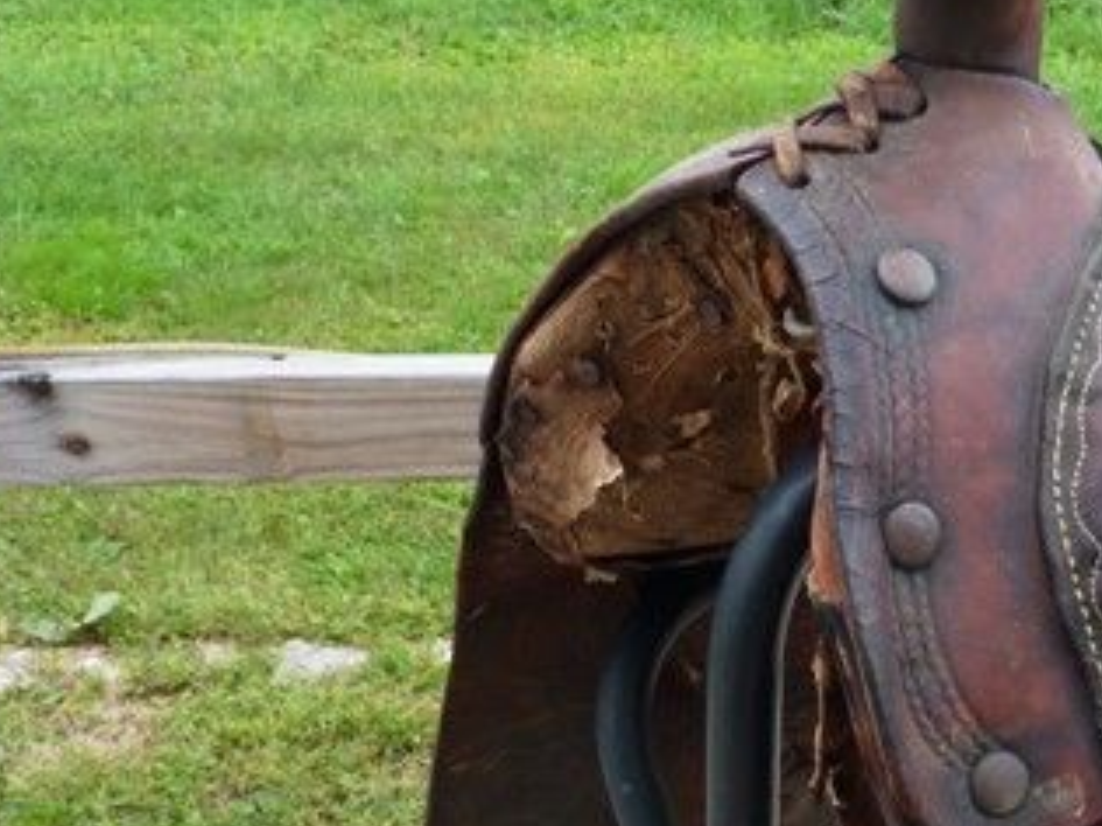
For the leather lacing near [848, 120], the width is 25 mm.
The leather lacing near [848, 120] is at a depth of 1134 mm.
